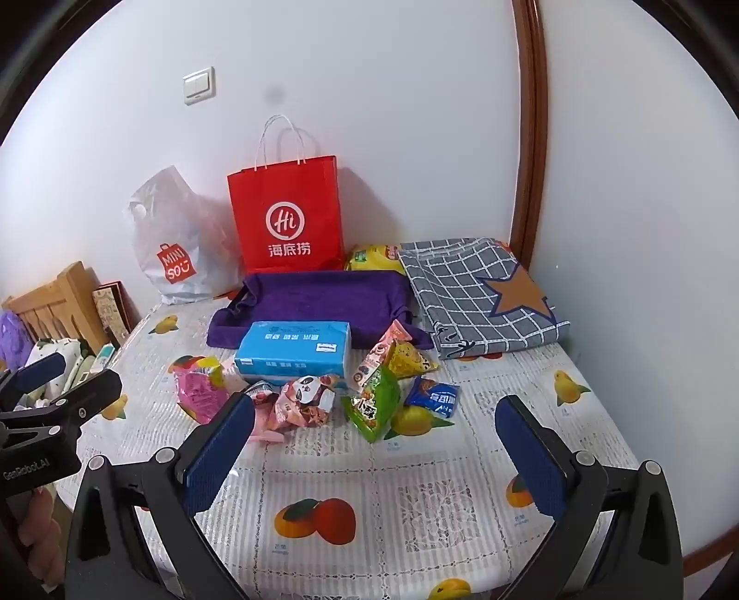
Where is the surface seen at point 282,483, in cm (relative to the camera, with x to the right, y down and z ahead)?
(-10.1, 18.5, 26.0)

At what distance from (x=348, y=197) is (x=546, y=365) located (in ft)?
1.79

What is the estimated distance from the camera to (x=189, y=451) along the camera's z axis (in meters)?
0.07

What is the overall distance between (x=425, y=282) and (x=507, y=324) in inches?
6.58

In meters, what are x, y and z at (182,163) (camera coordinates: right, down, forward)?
(-0.486, -0.380, 0.522)

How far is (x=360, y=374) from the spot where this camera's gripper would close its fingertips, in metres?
0.26

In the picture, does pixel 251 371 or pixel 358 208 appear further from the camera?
pixel 358 208

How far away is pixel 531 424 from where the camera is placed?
82mm

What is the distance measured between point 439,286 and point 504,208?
0.33 m

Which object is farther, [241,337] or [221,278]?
[221,278]

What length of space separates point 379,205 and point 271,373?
0.47 meters

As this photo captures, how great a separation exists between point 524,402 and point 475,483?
14.2 centimetres

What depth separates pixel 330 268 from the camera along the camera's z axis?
608 millimetres

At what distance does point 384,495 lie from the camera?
25.2 centimetres

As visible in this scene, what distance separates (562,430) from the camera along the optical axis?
0.956 ft

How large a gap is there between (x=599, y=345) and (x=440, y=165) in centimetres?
53.3

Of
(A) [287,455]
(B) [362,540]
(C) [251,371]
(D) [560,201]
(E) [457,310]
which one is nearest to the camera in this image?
(B) [362,540]

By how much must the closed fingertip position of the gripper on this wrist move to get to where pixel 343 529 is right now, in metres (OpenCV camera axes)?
(-0.032, 0.175, 0.091)

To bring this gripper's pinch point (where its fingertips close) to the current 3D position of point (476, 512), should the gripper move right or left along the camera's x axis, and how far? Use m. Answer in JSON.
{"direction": "right", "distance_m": 0.102}

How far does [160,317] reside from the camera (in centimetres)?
53.0

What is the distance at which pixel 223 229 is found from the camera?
640mm

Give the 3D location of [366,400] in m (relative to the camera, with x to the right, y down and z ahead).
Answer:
(-0.010, 0.101, 0.321)

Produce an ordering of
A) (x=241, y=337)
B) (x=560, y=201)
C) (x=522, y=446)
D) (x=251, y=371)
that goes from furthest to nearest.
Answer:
(x=560, y=201) → (x=241, y=337) → (x=251, y=371) → (x=522, y=446)

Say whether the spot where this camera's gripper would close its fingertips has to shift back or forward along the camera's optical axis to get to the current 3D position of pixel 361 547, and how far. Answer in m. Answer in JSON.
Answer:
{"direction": "forward", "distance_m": 0.075}

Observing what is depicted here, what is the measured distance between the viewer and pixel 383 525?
0.22 metres

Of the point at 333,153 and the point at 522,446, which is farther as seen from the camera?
the point at 333,153

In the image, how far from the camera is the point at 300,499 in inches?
9.66
